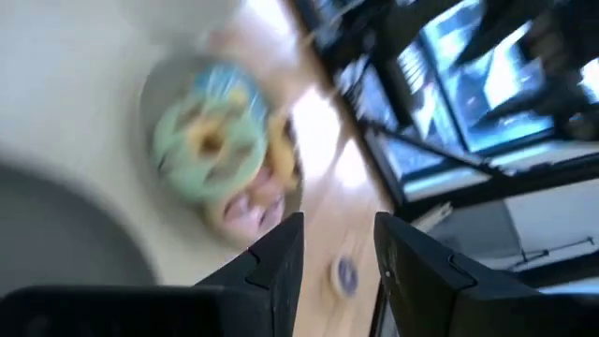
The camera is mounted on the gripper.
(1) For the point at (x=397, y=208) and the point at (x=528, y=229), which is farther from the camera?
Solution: The point at (x=528, y=229).
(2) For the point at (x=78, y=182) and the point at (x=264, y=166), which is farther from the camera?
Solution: The point at (x=264, y=166).
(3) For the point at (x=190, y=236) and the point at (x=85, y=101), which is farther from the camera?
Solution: The point at (x=190, y=236).
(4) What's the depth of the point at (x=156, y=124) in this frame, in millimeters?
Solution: 235 millimeters.
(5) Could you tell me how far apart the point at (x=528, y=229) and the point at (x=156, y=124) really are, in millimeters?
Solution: 2048 millimeters.
